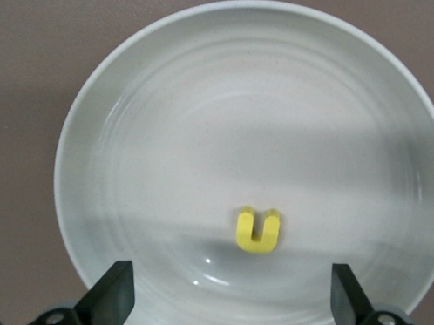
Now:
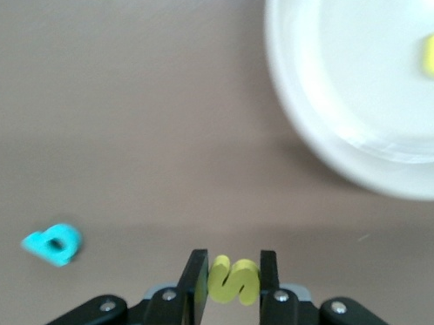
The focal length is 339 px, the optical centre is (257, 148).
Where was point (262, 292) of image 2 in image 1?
on the gripper
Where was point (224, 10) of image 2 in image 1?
[39, 154]
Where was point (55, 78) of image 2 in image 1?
out of view
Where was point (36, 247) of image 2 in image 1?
out of view
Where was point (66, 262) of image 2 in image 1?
out of view
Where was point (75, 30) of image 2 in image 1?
out of view
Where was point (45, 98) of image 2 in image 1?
out of view
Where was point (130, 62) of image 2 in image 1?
out of view
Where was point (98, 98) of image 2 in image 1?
out of view
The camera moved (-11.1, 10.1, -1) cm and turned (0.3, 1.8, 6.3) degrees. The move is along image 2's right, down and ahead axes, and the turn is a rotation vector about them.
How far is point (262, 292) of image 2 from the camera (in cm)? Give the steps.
Match in image 1: it moves with the camera, so can't triangulate
Estimated depth ≈ 12.3 cm
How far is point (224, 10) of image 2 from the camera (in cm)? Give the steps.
Match in image 1: (39, 154)
Lens distortion: small
Corrected for the turn = (39, 154) rotated by (-0.3, -1.8, -6.3) degrees = (26, 181)
Shift in x = 26 − 224 = -198 px
Pixels from centre = 26 − 257 = -231 px
Depth = (focal length × move right − pixels from centre × move ahead) / shift = (339 × (-11.1) − (-231) × (-1)) / (-198) = (-3762.9 − 231) / (-198) = -3993.9 / (-198) = 20.2 cm
